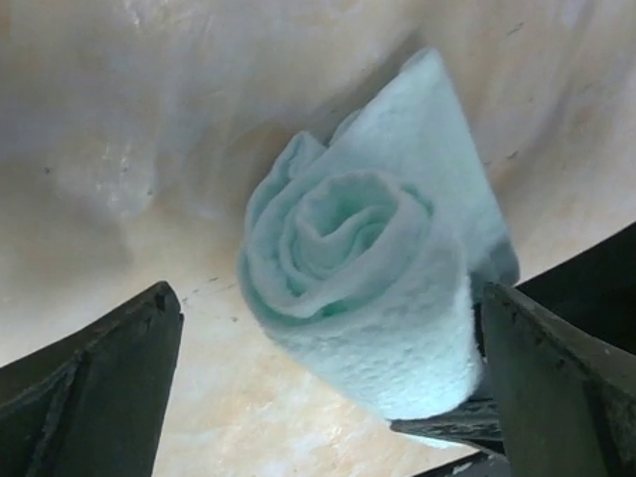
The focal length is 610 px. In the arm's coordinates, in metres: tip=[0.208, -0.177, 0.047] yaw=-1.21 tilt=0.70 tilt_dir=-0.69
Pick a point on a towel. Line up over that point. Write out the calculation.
Towel: at (374, 247)
Spot straight below the gripper: (329, 298)
Error right in the picture ≈ 0.011 m
Error up in the picture ≈ 0.013 m
Picture right, in the arm's axes = (cos(yaw), sin(yaw)) = (cos(-1.21), sin(-1.21)) = (0.353, -0.936)
Picture up, in the arm's axes = (-sin(yaw), cos(yaw)) = (0.936, 0.353)
Move = error right × picture right + error up × picture up = 0.011 × (0.353, -0.936) + 0.013 × (0.936, 0.353) = (0.016, -0.006) m
Target = tip + move = (0.208, -0.177) + (0.016, -0.006) = (0.224, -0.183) m
Length of the move = √(0.016² + (-0.006)²) = 0.017 m
Lined up before the move (within 0.02 m)? 0.017 < 0.02, so yes
